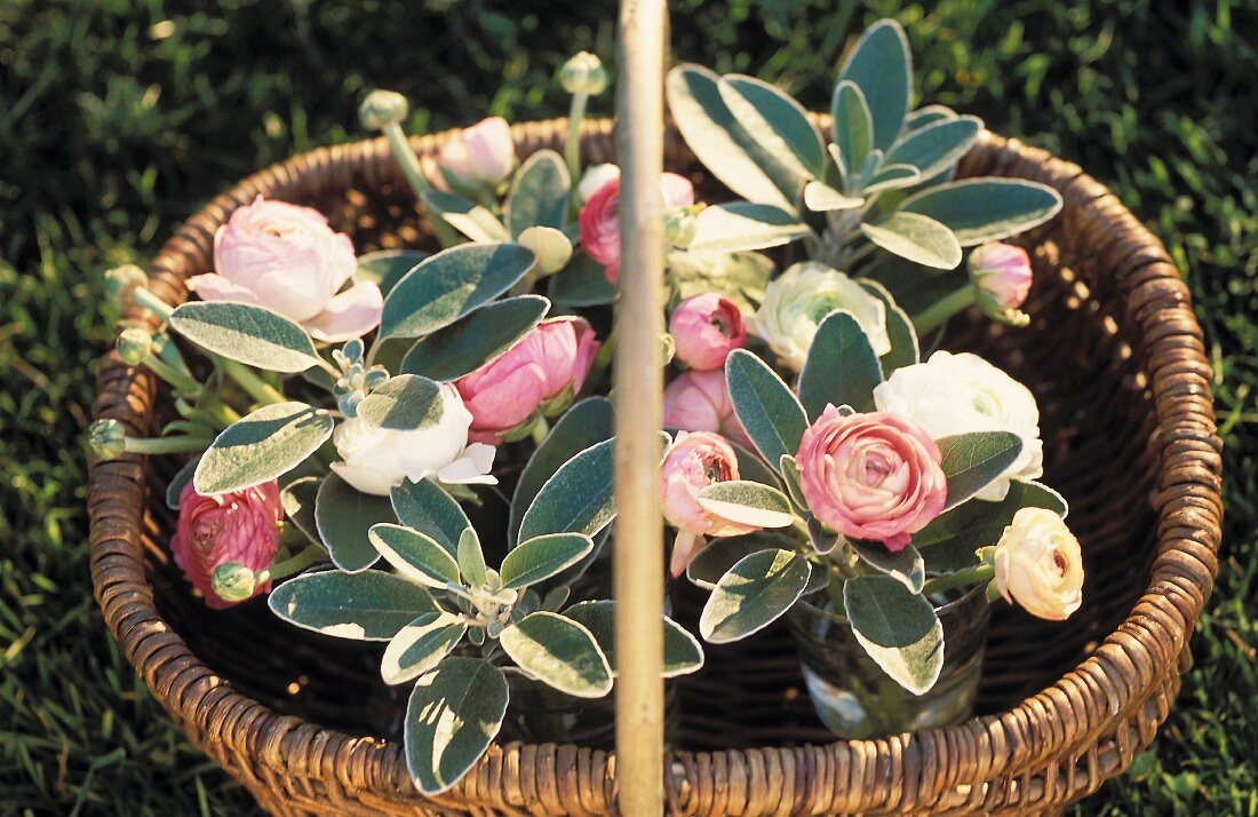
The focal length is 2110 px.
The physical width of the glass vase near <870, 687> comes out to 2.7 inches.
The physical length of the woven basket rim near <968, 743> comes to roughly 16.0 inches.
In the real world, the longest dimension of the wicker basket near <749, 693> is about 17.4 inches.
